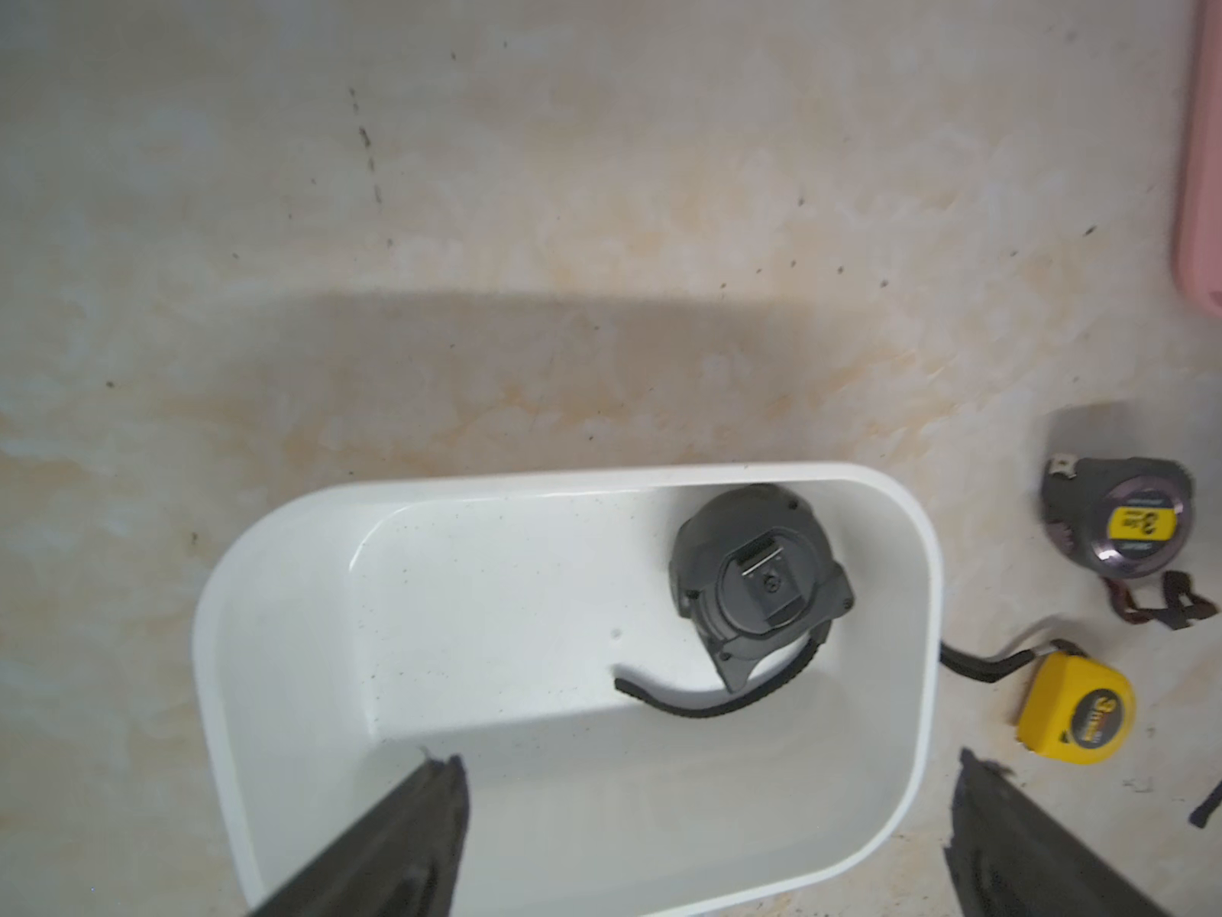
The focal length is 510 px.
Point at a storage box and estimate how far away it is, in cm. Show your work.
Pixel: (278, 635)
Edges: (201, 713), (936, 680)
Apparent span = √((936 - 201)² + (713 - 680)²) = 736 px
Physical span ≈ 24.3 cm
Distance from the camera = focal length · physical span / apparent span = 510 · 24.3 / 736 = 16.8 cm
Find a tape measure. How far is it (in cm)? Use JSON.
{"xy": [759, 587], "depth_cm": 20.6}
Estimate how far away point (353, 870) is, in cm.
6.8
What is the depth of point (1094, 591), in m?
0.31
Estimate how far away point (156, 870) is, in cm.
20.8
